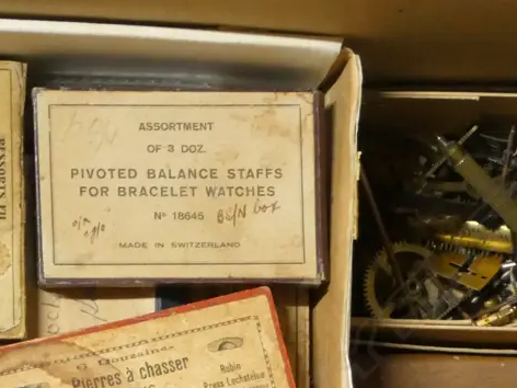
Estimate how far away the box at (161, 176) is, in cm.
123.9
